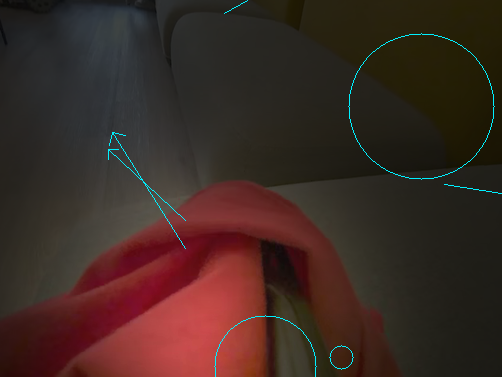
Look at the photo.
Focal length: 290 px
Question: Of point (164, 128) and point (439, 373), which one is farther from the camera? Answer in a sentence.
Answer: My answer is point (164, 128).

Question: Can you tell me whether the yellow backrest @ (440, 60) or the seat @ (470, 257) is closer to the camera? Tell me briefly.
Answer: Closer: the seat

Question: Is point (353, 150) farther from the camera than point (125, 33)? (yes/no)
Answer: No.

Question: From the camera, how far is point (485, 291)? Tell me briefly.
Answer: Roughly 0.297 m from the viewpoint.

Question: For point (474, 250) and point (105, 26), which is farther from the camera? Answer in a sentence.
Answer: Point (105, 26) is more distant.

